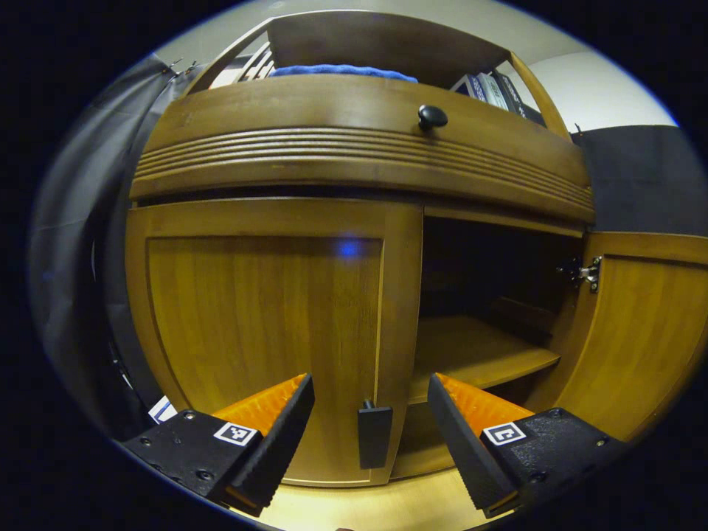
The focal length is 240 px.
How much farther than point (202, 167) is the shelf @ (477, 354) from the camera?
0.157 m

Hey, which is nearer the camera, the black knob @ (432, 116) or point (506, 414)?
point (506, 414)

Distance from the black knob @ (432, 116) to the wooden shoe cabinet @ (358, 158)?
0.076 m

